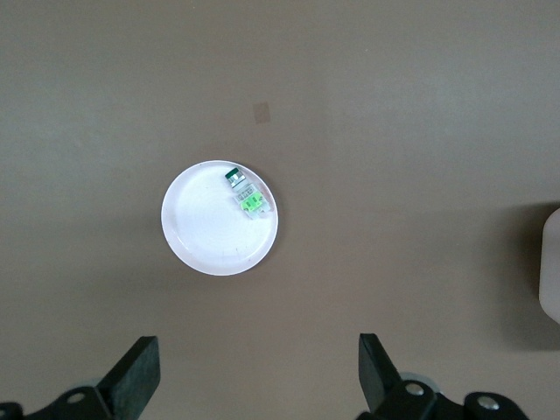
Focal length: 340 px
**Work out how far the spot at (419, 166) is from the camera's viewpoint. (in centimetres)**
About 53.5 cm

**Given the spot at (129, 307) and the spot at (292, 19), return the one closer to the camera.**
The spot at (292, 19)

**What's the distance from my viewpoint to the spot at (535, 258) in centimetres?**
About 55.7 cm

**what depth is the spot at (277, 85) at
(in centimetres)**
About 51.9 cm

**Can you measure the spot at (151, 199) to the spot at (535, 258) in centimetres?**
About 64.1 cm

